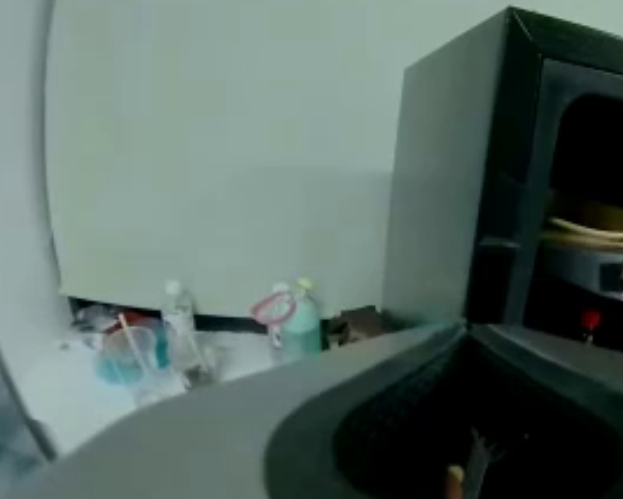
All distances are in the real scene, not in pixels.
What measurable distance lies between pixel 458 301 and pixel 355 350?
0.282ft

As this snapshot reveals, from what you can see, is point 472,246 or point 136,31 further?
point 136,31

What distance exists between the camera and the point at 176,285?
0.80 meters

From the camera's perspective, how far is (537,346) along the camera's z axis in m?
0.09

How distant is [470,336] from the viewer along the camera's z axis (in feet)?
0.34

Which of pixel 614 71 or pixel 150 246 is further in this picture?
pixel 150 246

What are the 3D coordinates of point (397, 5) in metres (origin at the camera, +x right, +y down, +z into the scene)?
(0.134, -0.459, 0.554)

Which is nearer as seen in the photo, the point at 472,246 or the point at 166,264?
the point at 472,246

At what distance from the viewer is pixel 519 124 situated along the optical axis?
125 millimetres

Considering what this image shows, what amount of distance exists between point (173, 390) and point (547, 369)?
0.81 metres

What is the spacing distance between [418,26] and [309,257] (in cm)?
52.0

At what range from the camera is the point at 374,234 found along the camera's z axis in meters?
0.74

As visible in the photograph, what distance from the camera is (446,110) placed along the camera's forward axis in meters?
0.19

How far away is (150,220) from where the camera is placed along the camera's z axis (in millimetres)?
775

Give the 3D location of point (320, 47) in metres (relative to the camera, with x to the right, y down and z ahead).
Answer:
(-0.004, -0.370, 0.604)

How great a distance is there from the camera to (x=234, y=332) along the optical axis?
3.054 ft

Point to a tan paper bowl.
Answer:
(607, 225)

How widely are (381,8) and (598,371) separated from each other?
69.5 cm
